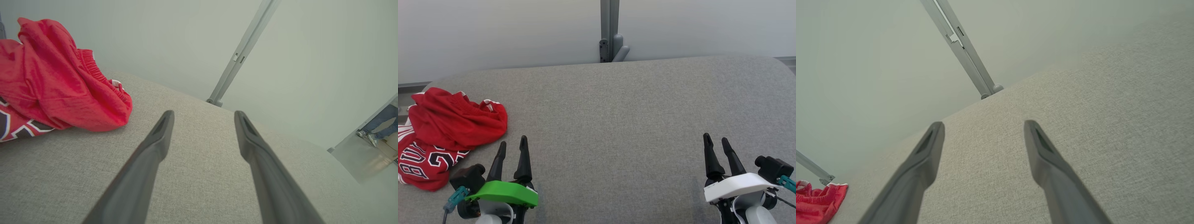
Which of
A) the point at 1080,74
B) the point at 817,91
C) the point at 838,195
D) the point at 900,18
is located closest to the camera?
the point at 1080,74

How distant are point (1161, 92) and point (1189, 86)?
28 mm

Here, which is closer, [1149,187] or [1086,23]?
[1149,187]

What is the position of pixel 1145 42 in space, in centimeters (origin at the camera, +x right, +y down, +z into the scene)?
(25.4, -11.7, 35.4)

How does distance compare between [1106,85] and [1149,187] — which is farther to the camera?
[1106,85]

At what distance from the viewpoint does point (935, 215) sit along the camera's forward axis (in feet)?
0.866

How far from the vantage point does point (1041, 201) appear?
0.217 meters

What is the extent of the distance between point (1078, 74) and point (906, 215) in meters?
0.365

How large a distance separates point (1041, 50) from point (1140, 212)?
25.71 inches

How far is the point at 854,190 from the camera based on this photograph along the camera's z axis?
0.428 meters

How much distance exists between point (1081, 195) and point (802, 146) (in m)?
1.311

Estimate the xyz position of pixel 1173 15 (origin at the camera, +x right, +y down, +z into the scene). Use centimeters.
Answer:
(34.2, -18.5, 40.0)

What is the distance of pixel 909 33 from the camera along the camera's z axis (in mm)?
676

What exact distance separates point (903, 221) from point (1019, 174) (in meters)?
0.207

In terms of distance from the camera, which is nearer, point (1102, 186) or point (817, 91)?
point (1102, 186)

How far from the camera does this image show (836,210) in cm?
39.6

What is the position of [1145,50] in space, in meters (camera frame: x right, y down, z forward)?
(0.240, -0.099, 0.336)

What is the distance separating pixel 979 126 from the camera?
1.250 ft

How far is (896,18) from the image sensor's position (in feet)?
2.125

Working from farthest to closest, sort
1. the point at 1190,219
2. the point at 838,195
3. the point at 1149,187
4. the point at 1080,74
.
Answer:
the point at 838,195 → the point at 1080,74 → the point at 1149,187 → the point at 1190,219

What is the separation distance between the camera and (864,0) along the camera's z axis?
610 millimetres

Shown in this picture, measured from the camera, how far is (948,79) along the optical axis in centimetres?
77.5

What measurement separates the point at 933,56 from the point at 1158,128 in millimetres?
679
